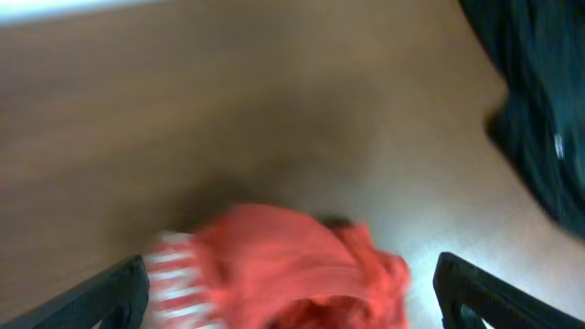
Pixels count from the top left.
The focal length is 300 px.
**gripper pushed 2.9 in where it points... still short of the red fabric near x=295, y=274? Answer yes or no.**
Yes

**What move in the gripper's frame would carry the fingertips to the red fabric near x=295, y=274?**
Right 0.1 in; down 4.1 in; forward 3.8 in

